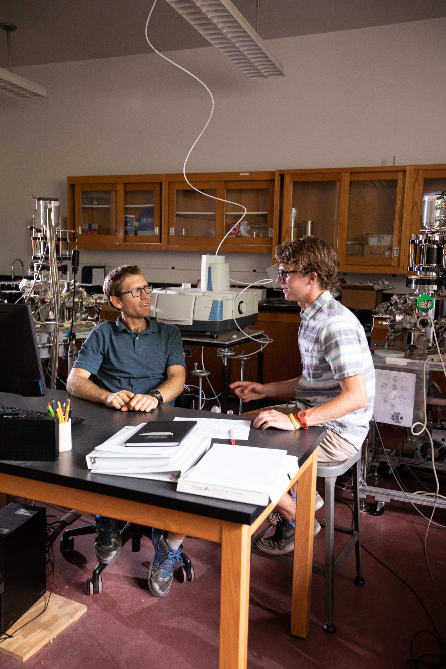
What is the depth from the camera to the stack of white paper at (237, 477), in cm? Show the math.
Opposite edges: (186, 471), (288, 486)
Actual span across the view: about 21.7 cm
Apparent span = sqrt((288 - 186)^2 + (486 - 471)^2) = 103 px
Focal length: about 510 px
Depth = focal length * actual span / apparent span = 510 * 21.7 / 103 = 107.4 cm
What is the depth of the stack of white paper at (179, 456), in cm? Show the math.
Opposite edges: (90, 452), (247, 439)
Actual span across the view: about 35.0 cm
Apparent span = sqrt((247 - 90)^2 + (452 - 439)^2) = 158 px
Depth = focal length * actual span / apparent span = 510 * 35.0 / 158 = 113.0 cm
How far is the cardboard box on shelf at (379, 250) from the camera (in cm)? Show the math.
Opposite edges: (363, 251), (392, 251)
Actual span across the view: about 21.9 cm
Apparent span = 392 - 363 = 29 px
Depth = focal length * actual span / apparent span = 510 * 21.9 / 29 = 385.1 cm
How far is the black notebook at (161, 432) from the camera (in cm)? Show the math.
Opposite edges: (125, 445), (196, 422)
Actual span across the view: about 18.3 cm
Apparent span = sqrt((196 - 125)^2 + (445 - 422)^2) = 75 px
Depth = focal length * actual span / apparent span = 510 * 18.3 / 75 = 124.4 cm
